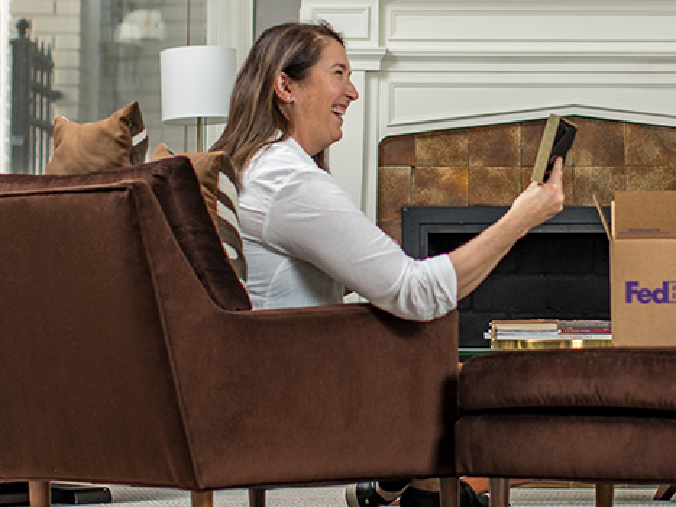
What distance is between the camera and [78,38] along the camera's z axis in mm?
3854

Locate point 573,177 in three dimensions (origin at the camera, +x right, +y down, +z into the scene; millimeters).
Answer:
(709, -231, 3550)

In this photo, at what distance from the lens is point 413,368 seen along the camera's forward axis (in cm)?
150

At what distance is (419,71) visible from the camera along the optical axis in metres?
3.64

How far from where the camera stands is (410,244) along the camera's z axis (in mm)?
3599

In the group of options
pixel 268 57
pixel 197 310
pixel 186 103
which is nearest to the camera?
pixel 197 310

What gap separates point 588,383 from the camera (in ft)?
4.79

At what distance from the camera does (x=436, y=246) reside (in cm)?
372

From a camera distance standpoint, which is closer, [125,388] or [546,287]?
[125,388]

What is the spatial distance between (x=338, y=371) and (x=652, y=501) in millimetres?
1481

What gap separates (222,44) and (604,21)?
1.29m

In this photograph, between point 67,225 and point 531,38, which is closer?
point 67,225

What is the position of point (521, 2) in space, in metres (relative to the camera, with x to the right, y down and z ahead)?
(0.55, -0.76, 3.58)

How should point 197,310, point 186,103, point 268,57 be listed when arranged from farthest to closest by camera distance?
1. point 186,103
2. point 268,57
3. point 197,310

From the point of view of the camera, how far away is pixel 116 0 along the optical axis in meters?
4.02

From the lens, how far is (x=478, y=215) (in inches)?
141

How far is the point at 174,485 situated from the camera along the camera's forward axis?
1.44 meters

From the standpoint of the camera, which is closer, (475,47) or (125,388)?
(125,388)

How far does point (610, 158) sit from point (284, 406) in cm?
233

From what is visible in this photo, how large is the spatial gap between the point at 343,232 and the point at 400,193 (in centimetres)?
219

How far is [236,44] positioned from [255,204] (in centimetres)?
260

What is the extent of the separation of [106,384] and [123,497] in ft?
5.09

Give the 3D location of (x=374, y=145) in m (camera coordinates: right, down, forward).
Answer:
(0.11, -0.33, 3.64)
